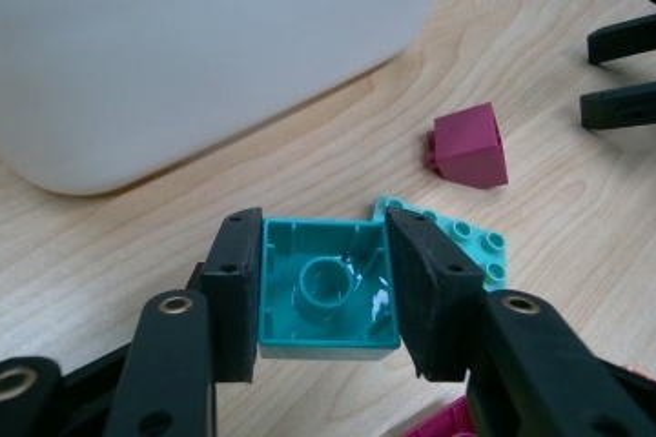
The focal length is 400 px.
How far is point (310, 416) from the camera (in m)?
0.142
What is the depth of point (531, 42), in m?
0.299
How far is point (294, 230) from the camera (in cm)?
9.9
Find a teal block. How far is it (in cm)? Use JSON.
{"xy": [323, 277], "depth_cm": 9.7}
